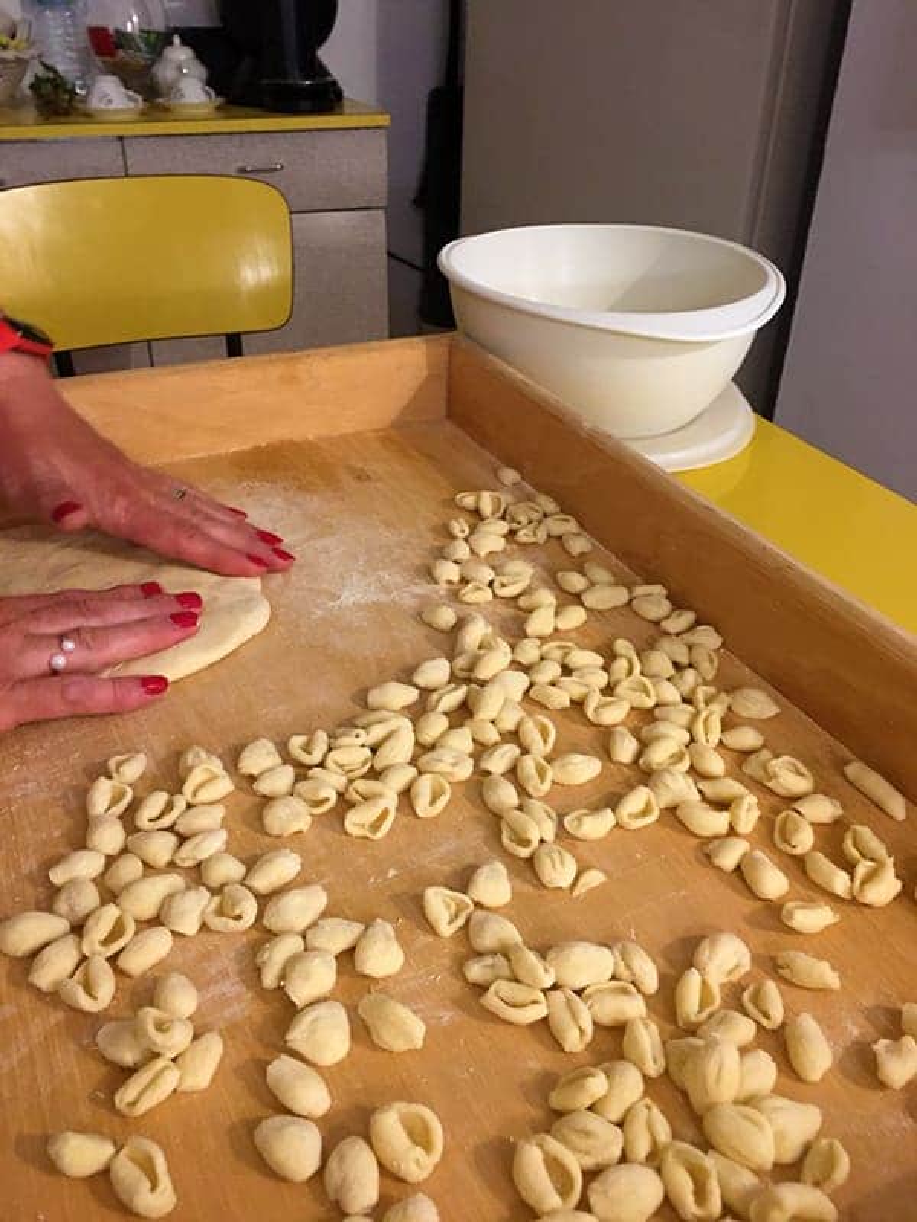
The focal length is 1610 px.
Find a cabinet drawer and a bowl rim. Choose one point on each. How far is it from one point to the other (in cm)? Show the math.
Cabinet drawer: at (280, 162), depth: about 255.6 cm
Bowl rim: at (639, 321), depth: about 133.5 cm
Offset across the image: about 63.9 cm
Depth offset = 255.6 - 133.5 = 122.1 cm
Distance = sqrt(offset across the image^2 + depth offset^2) = sqrt(63.9^2 + 122.1^2) = 137.8 cm
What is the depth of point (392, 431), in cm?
152.2
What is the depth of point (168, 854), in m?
1.05
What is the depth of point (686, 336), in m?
1.33
